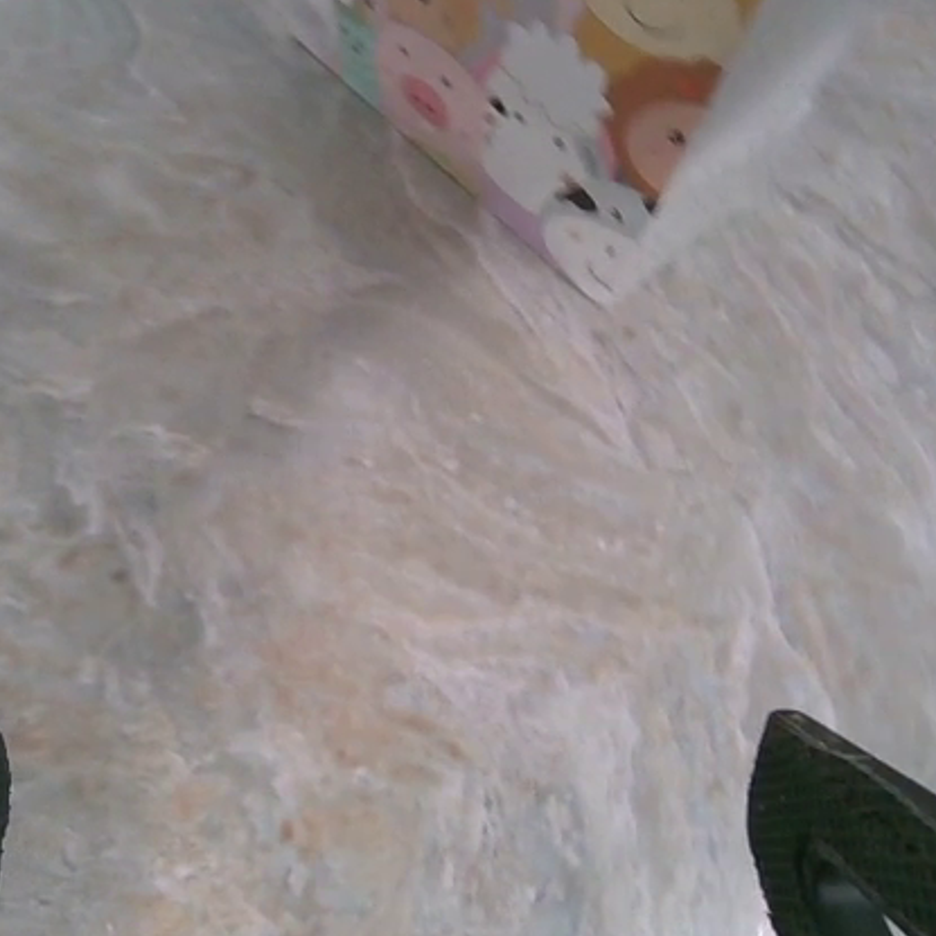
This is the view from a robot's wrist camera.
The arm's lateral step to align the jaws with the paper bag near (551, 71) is 6 centimetres right.
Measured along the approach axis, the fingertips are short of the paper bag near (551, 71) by 27 centimetres.
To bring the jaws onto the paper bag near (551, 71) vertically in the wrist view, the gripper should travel 5 centimetres up.
